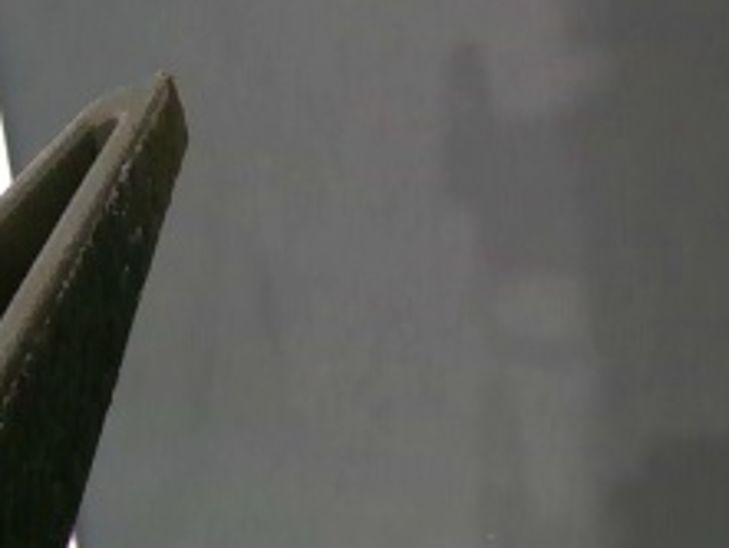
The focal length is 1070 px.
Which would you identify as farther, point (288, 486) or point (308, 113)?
point (288, 486)

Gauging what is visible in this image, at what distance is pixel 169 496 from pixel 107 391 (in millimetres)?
319

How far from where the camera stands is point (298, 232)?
0.37 metres

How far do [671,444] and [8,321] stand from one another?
0.987 feet

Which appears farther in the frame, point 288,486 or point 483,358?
point 288,486

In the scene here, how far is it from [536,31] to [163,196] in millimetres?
228

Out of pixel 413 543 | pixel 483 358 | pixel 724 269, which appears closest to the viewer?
pixel 724 269

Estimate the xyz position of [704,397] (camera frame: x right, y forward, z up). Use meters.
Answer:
(0.112, 0.348, -0.041)

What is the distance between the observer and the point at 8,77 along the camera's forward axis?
37.9cm

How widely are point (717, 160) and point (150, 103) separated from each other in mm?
245

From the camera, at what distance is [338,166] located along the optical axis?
1.170 feet

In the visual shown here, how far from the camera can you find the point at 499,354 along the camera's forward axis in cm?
36.2

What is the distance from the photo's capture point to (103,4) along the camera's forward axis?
1.182ft

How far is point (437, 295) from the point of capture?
1.187 feet

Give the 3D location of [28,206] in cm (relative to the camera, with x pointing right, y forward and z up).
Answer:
(-3.0, 10.1, 0.6)

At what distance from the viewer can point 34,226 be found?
10.1 cm

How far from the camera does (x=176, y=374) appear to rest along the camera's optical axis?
0.40m

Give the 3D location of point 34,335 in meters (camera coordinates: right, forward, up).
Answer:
(-0.025, 0.089, -0.004)

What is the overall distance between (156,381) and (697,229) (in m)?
0.20

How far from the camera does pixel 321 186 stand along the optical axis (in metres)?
0.36

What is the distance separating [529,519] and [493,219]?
10.8 centimetres

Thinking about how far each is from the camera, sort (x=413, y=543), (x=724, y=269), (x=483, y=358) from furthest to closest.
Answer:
(x=413, y=543) → (x=483, y=358) → (x=724, y=269)

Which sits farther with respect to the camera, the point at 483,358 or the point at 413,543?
the point at 413,543
